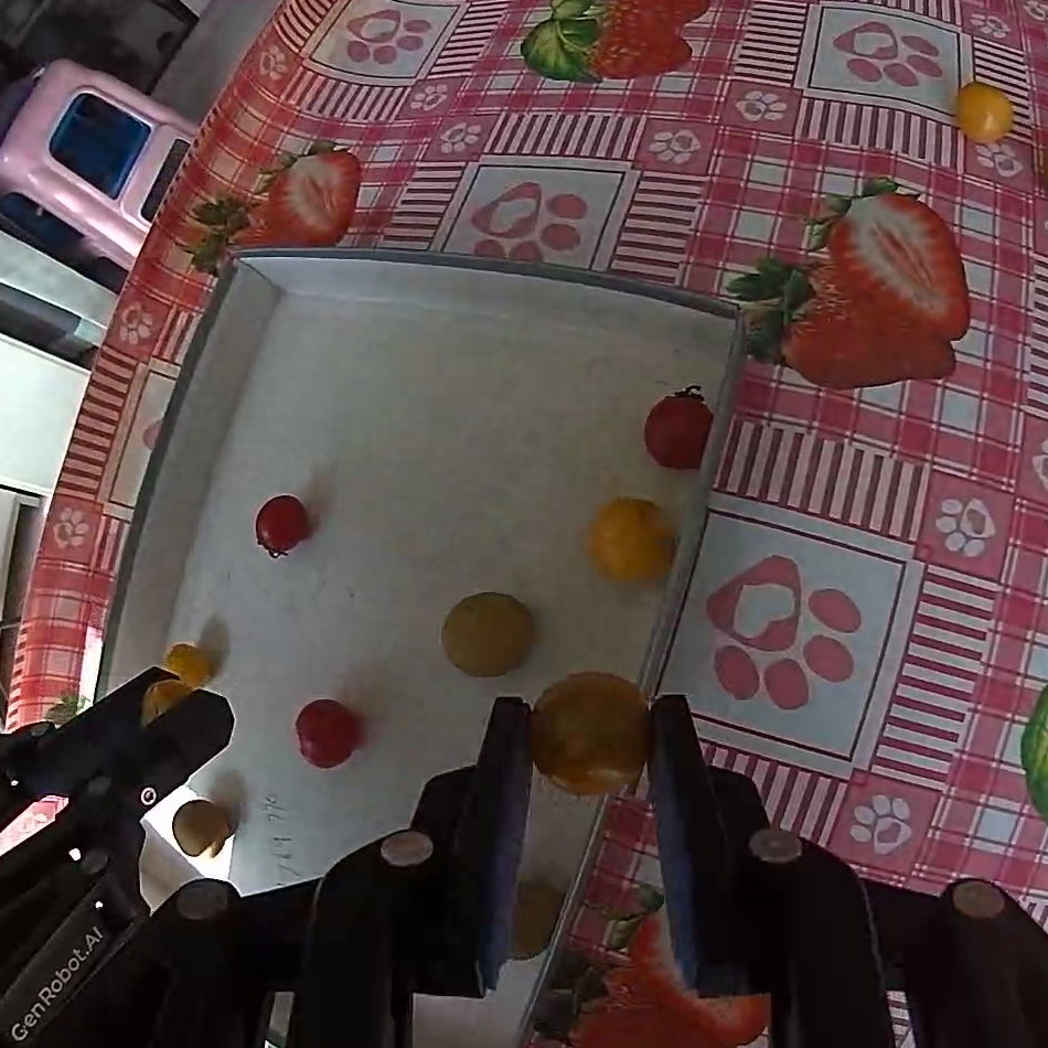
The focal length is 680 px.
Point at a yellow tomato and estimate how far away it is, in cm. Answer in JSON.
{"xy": [985, 111], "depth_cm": 17.8}
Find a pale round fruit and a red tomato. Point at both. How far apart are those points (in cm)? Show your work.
Pale round fruit: at (489, 630), depth ≈ 19.2 cm
Red tomato: at (678, 426), depth ≈ 19.3 cm
Gap across the image ≈ 8.0 cm
Depth gap = 19.3 − 19.2 = 0.1 cm
Distance = √(gap across the image² + depth gap²) = √(8.0² + 0.1²) = 8.0 cm
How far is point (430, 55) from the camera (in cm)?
27.0
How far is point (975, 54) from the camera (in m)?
0.197
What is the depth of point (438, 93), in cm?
26.3
